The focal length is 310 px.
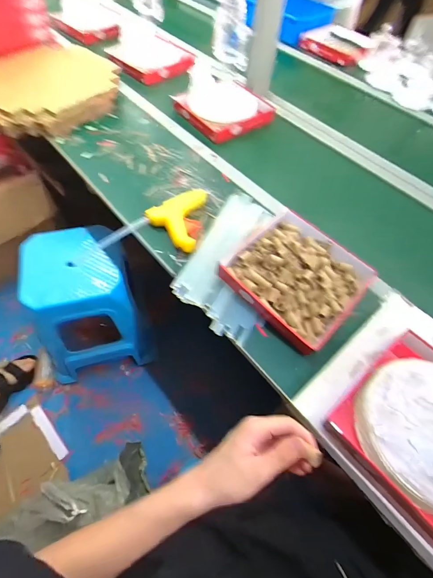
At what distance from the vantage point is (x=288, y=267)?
23.80 inches

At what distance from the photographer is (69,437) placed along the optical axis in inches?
44.04

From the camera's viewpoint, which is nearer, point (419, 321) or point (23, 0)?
point (419, 321)

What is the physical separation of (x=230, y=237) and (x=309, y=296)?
20.9 cm

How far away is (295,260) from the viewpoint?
1.988 feet

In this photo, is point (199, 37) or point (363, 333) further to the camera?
point (199, 37)

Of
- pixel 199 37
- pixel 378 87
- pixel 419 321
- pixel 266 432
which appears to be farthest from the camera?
pixel 199 37

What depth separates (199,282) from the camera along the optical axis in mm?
642

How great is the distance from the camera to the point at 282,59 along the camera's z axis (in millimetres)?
1537

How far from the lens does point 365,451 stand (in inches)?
18.58

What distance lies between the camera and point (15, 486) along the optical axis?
104.9 cm

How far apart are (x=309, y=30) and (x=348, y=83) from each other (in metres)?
0.34

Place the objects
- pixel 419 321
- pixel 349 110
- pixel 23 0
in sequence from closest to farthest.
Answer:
1. pixel 419 321
2. pixel 23 0
3. pixel 349 110

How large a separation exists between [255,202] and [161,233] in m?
0.25

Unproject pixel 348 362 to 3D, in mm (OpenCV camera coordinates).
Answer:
(236, 132, 557)

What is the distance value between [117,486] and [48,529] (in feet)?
0.80

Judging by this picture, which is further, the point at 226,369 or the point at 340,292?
the point at 226,369

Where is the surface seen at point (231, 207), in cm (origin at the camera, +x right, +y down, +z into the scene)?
(3.6, -20.2, 74.7)

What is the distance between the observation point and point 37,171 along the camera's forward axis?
3.881 feet

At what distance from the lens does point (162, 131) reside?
908mm

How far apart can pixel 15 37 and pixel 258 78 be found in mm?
822

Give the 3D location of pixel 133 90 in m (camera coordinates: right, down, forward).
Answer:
(-0.293, -0.706, 1.067)

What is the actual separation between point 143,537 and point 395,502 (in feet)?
1.17
